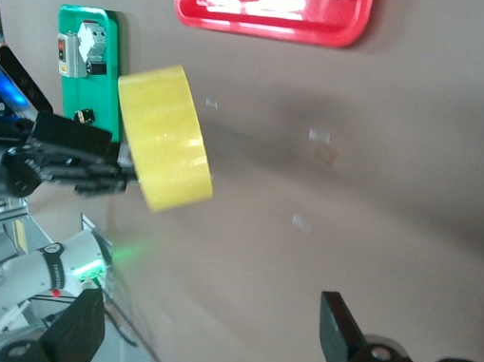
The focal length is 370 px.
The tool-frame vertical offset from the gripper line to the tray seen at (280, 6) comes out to 23 centimetres up.
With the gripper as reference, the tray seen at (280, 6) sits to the right.
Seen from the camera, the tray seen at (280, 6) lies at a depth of 47 centimetres.
